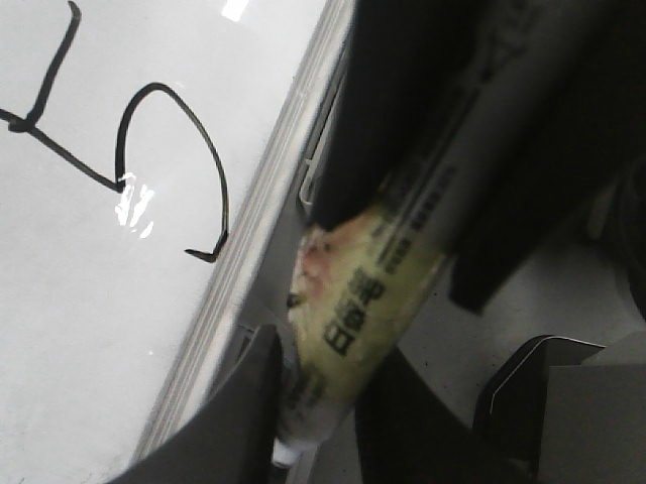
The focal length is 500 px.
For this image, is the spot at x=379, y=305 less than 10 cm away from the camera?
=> Yes
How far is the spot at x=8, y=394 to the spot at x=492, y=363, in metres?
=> 0.987
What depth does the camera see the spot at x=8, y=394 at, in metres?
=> 0.177
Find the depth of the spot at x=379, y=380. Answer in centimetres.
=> 8.8
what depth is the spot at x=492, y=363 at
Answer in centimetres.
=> 102.2
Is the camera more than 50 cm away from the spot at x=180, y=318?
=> No
